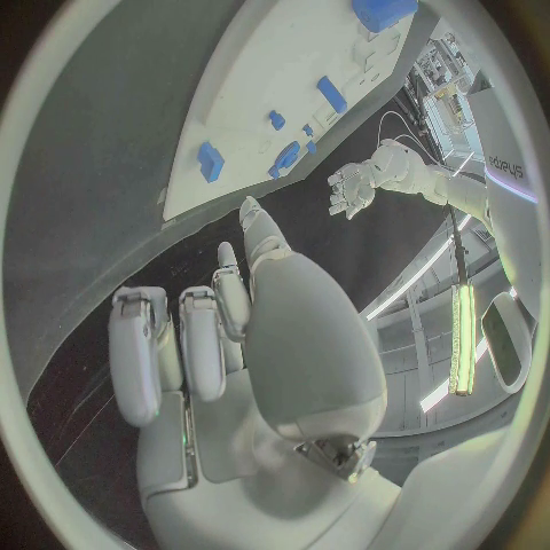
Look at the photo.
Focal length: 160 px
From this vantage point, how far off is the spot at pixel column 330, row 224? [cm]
Somewhere near 106.1 centimetres.
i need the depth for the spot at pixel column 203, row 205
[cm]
The spot at pixel column 203, row 205 sits about 22.3 centimetres away.
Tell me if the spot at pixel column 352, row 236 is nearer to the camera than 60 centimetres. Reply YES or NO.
NO
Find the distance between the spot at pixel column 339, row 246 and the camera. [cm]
The camera is 109.8 centimetres from the spot at pixel column 339, row 246.
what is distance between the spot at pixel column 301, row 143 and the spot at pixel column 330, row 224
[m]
About 0.855 metres apart.
